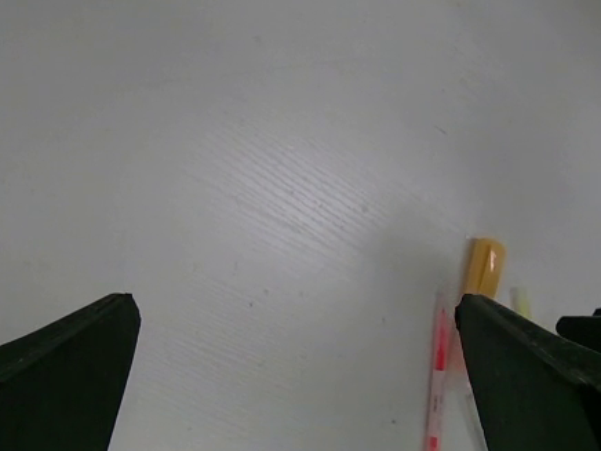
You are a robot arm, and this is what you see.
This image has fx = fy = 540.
- What's the distance from my viewpoint to the spot at (371, 276), in cm? Leave out the unit.
= 37.4
- From the viewpoint of this shot, is the spot at (109, 291) under 41 centimetres away?
= yes
- Estimate, in the real 3D scene, the distance from the spot at (28, 450) to the spot at (64, 424). Give it in cm. Leave out the unit.
= 1.3
- depth from camera for the spot at (28, 450)
Give it in cm. Leave out the unit.
= 9.5
- The spot at (436, 80) vs the spot at (110, 44), which is nearer the lens?
= spot at (110, 44)
- What's the distance to the spot at (64, 424) from the camera position, in cm? Leave out the unit.
= 10.8
- From the camera, how far is the spot at (459, 32), in cm? Leave out the unit.
= 41.0
